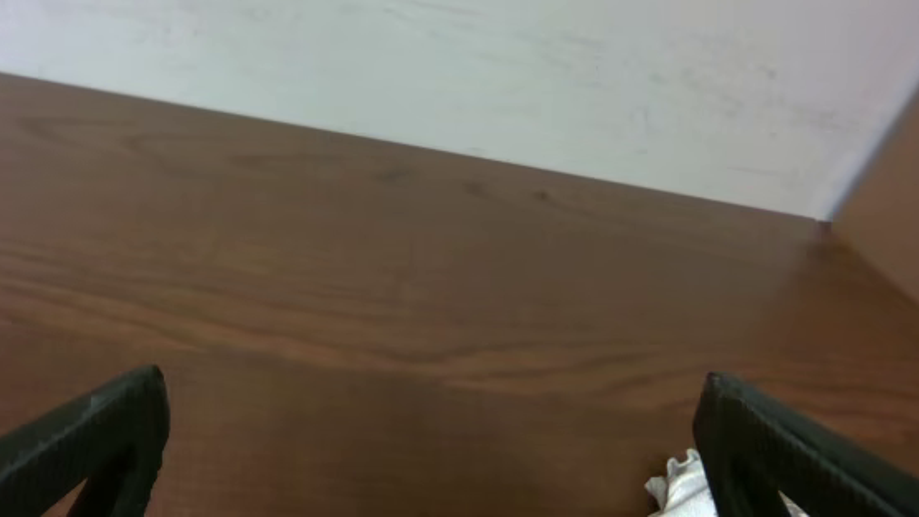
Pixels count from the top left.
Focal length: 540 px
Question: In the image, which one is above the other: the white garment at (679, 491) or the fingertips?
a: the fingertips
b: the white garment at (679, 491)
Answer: a

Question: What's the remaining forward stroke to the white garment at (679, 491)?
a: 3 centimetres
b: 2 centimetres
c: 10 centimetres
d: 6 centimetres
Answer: c

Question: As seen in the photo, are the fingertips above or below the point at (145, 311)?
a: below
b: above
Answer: a

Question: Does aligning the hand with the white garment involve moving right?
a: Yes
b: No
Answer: a

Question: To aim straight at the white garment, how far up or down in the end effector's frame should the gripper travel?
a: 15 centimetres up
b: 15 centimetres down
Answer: b

